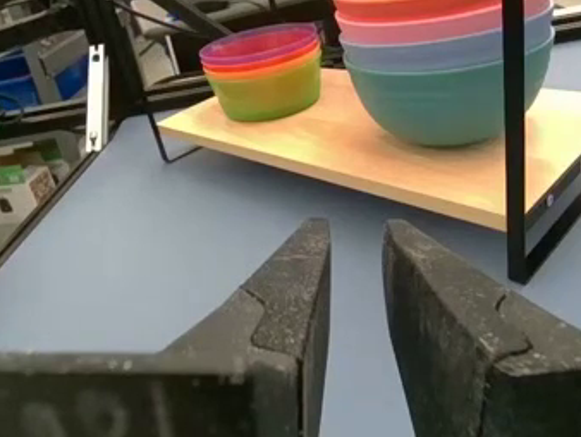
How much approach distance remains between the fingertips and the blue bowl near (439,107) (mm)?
Roughly 246 millimetres.
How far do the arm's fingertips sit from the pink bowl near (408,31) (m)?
Approximately 0.248 metres.
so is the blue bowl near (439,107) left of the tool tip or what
Nope.
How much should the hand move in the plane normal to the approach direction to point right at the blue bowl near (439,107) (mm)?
Right: 74 millimetres, down: 44 millimetres.
